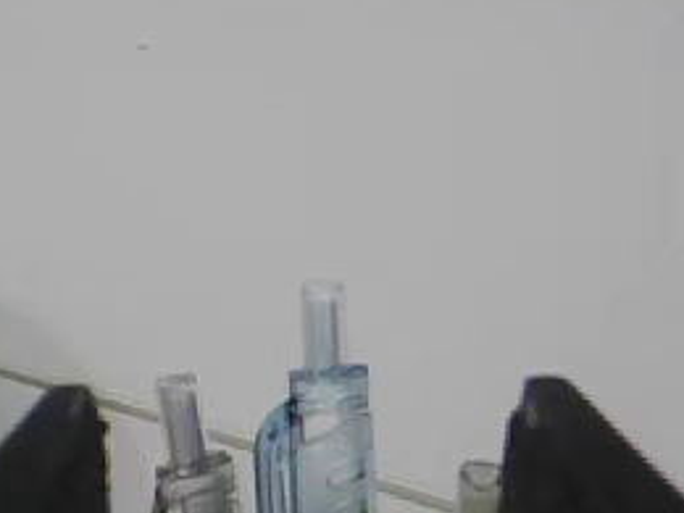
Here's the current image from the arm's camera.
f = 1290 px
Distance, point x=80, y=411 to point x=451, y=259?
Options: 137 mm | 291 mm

291 mm

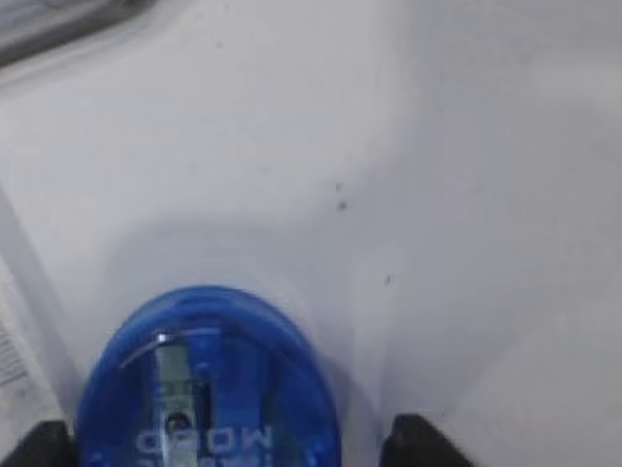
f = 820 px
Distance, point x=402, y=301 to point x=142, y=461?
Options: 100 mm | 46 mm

46 mm

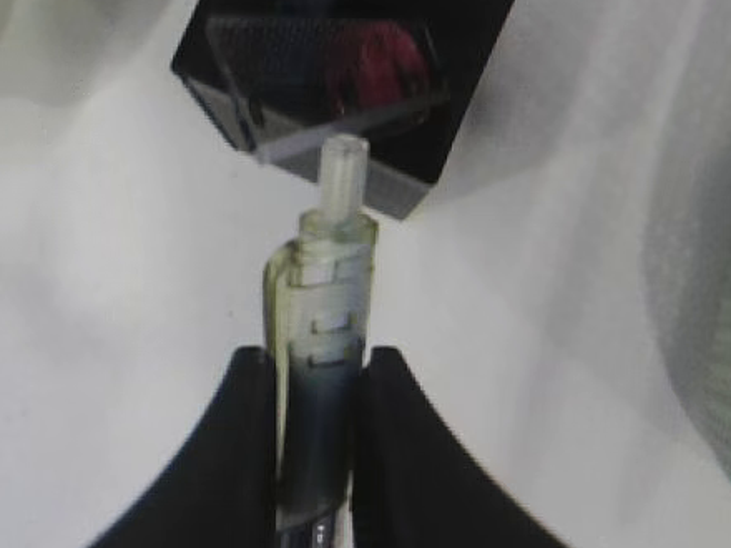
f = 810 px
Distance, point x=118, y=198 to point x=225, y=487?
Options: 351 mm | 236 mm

236 mm

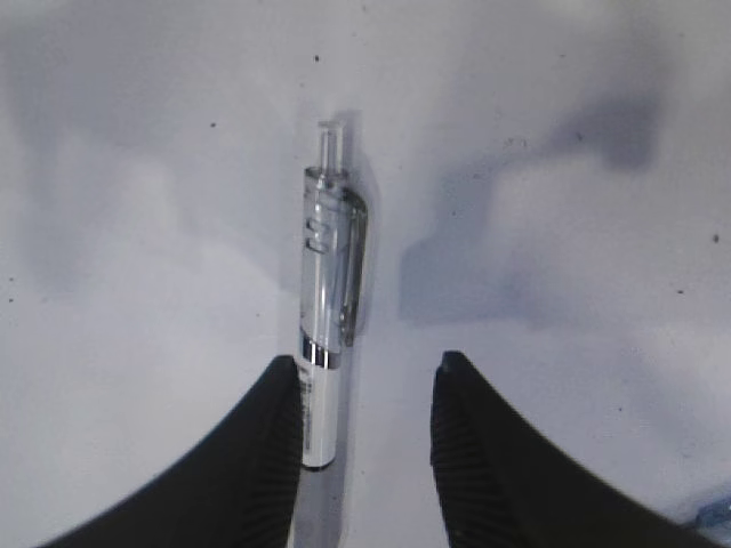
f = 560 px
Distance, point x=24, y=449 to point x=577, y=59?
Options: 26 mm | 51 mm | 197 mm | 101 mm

197 mm

